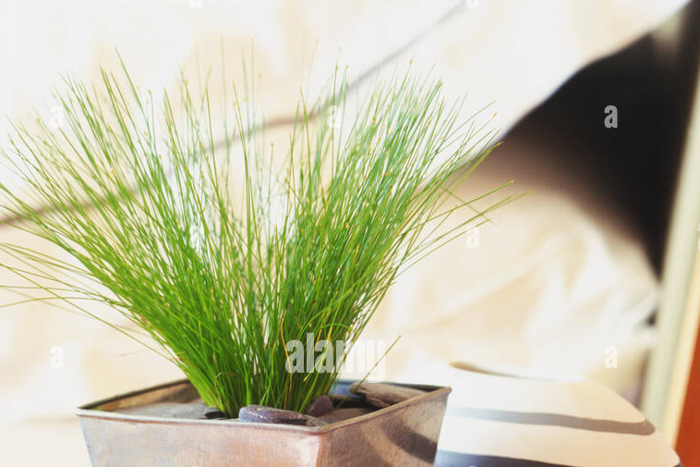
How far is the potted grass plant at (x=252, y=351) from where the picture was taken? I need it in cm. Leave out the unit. 66
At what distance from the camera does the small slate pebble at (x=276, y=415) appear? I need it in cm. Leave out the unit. 64
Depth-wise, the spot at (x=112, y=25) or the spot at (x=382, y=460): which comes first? spot at (x=382, y=460)
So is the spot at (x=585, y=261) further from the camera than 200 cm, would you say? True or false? false
